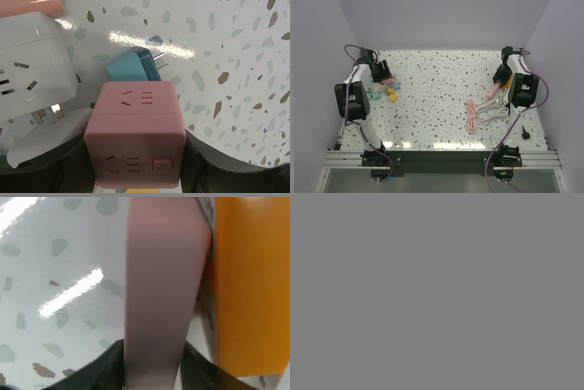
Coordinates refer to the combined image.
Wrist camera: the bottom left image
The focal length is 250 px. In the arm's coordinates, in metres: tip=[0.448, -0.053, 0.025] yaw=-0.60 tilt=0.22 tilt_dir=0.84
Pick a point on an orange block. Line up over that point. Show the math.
Orange block: at (261, 269)
Going straight down, the gripper lands at: (152, 346)
Gap right in the image ≈ 0.036 m
Gap up in the image ≈ 0.068 m
Image right, in the arm's axes = (cos(yaw), sin(yaw)) = (cos(-0.60), sin(-0.60)) = (0.825, -0.565)
Image up, in the arm's axes = (-sin(yaw), cos(yaw)) = (0.565, 0.825)
Move = gap right × image right + gap up × image up = 0.036 × (0.825, -0.565) + 0.068 × (0.565, 0.825) = (0.068, 0.036) m
New position = tip + move = (0.448, -0.053) + (0.068, 0.036) = (0.516, -0.017) m
Distance to move = √(0.068² + 0.036²) = 0.077 m
Lined up before the move (within 0.02 m)? 0.077 ≥ 0.02, so no
